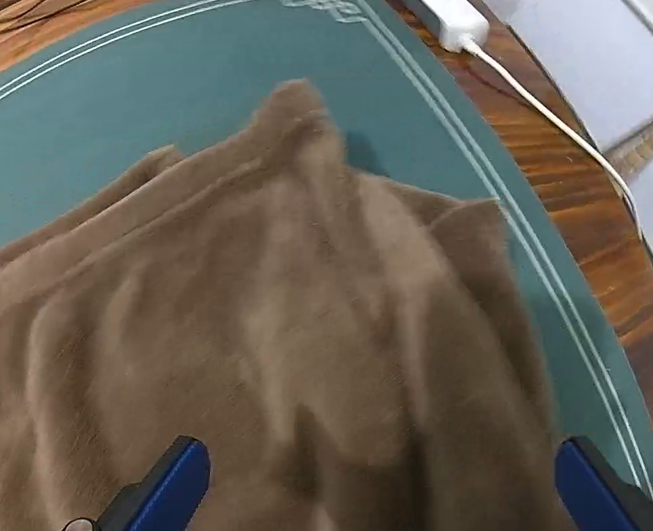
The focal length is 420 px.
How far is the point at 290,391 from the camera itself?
0.195 m

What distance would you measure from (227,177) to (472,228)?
0.503 ft

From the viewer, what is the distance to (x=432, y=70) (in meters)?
0.373

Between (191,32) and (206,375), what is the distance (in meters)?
0.311

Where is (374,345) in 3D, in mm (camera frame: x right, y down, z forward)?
(25, 42, 212)

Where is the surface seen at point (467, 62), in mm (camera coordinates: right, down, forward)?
(143, -224, 394)

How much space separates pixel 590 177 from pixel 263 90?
0.337m

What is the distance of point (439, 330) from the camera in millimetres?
211

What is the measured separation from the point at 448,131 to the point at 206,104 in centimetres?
20.5

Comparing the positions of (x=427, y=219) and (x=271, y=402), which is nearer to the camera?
(x=271, y=402)

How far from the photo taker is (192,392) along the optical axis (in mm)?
188

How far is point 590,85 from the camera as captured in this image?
100.4 cm

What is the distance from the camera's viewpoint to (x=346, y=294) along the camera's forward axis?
22.1cm

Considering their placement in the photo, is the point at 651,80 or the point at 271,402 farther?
the point at 651,80

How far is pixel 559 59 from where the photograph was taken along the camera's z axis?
107.3 cm

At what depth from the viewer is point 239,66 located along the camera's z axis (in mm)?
323

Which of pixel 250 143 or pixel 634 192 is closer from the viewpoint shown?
pixel 250 143
